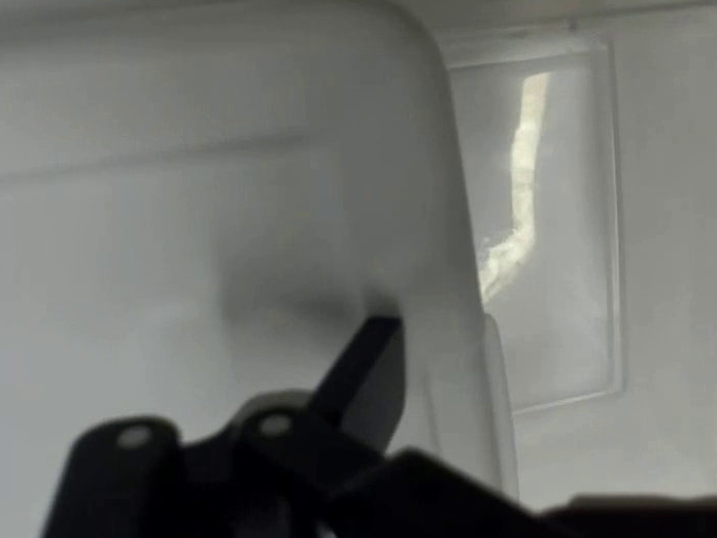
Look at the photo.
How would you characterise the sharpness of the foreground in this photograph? The foreground is noticeably blurred and out of focus.
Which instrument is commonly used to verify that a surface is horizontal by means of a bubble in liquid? A spirit level
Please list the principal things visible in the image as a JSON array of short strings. ["black gripper", "large pale rounded-corner object", "pale surface with a raised rectangular outline", "bright irregular streak"]
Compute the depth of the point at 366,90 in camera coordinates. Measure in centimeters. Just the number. 14.0
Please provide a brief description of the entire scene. A black mechanical gripper extends from the bottom of the frame in front of a large, pale object with a rounded corner. Behind it, on the right, is a pale surface with a raised rectangular outline, within which a bright, irregular streak is visible. The scene is almost entirely in muted grey and white tones.
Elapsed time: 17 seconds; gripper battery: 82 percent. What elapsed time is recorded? 17 seconds
